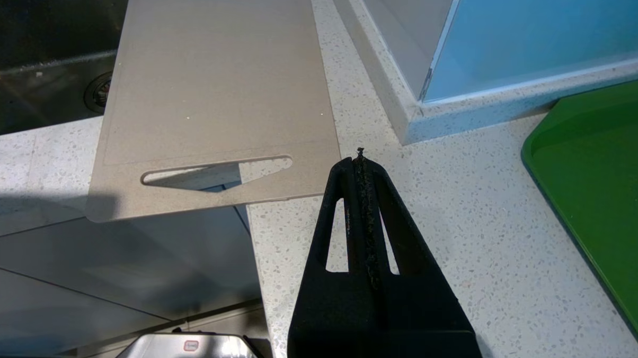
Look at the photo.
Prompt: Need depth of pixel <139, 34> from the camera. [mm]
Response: 448 millimetres

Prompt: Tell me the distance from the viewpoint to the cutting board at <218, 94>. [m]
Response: 0.403 metres

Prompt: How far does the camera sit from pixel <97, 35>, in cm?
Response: 68.9 centimetres

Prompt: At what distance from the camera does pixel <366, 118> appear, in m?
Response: 0.390 metres

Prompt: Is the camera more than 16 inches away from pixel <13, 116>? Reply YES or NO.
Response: YES

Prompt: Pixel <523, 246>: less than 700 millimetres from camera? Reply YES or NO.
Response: YES

